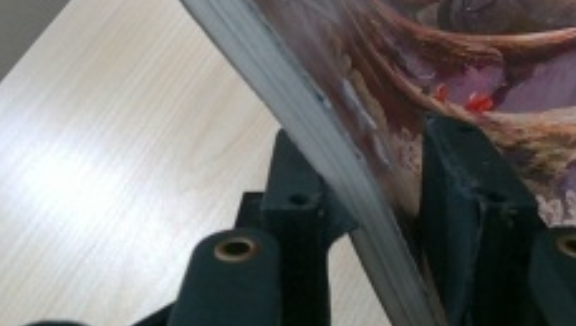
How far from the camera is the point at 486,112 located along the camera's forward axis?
0.541 feet

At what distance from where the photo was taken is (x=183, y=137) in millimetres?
285

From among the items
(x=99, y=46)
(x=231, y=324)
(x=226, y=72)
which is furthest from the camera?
(x=99, y=46)

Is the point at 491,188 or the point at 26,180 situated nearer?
the point at 491,188

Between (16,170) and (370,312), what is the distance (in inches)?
11.74

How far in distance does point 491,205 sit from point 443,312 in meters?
0.023

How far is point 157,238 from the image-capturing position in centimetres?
25.3

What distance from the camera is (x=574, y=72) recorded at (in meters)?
0.159

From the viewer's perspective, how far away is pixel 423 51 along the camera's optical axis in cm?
18.7

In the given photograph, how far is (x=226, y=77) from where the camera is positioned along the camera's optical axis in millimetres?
293

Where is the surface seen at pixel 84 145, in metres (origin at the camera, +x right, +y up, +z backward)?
(-0.123, 0.011, -0.344)

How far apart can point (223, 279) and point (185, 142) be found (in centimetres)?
22.2

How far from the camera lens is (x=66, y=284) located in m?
0.275

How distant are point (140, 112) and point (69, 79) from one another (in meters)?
0.124

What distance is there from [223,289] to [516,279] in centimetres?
3.9

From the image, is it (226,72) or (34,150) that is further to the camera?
(34,150)

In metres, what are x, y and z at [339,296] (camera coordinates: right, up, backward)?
(0.017, -0.043, -0.179)

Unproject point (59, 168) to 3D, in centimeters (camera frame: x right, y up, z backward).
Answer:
(-13.8, -0.3, -34.7)

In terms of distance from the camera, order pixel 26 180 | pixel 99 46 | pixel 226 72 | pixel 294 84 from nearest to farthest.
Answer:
pixel 294 84 → pixel 226 72 → pixel 26 180 → pixel 99 46

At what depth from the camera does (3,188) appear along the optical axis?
0.379m

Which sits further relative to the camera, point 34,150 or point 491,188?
point 34,150

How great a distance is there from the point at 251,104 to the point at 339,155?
0.614 ft

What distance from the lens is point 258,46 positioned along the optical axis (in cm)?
7.7
